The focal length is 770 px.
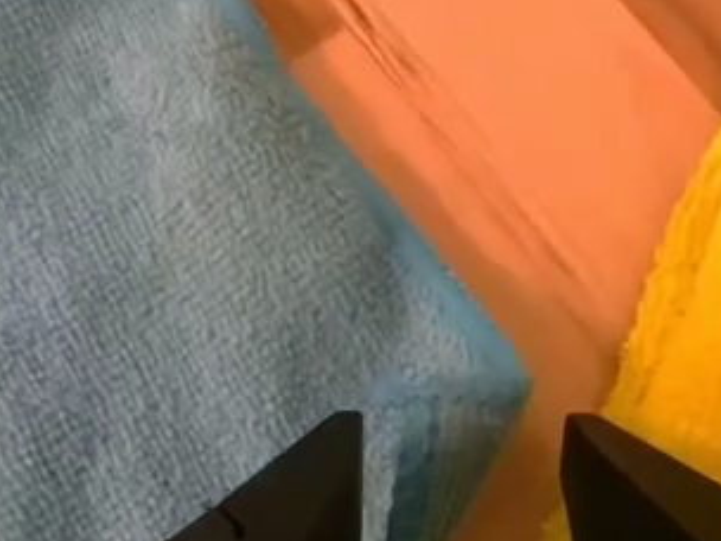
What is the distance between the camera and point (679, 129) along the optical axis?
0.428 feet

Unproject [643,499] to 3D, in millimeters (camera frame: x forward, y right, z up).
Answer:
(76, 29, -23)

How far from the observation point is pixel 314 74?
13.8cm

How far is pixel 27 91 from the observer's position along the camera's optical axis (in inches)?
5.52

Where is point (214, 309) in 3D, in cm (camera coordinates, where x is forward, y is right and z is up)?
(12.6, -2.3, -0.6)

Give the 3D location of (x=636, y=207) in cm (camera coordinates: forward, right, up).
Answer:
(12.7, 4.6, 1.0)

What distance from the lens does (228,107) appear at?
0.448ft

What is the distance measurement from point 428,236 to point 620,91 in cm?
4.3

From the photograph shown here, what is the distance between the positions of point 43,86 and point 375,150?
2.36 inches

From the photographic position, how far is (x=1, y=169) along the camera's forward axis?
0.447 ft

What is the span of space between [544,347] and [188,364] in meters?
0.057

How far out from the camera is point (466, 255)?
0.413 ft

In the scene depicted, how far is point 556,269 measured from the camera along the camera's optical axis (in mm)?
124

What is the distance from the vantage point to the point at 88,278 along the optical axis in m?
0.129

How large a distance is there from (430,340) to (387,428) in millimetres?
16

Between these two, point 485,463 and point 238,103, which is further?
point 238,103

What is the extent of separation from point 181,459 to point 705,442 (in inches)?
3.03

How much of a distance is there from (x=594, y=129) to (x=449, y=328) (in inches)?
1.71

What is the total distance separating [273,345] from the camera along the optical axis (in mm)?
123

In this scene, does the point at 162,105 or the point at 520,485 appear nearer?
the point at 520,485

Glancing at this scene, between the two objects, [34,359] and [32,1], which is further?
[32,1]
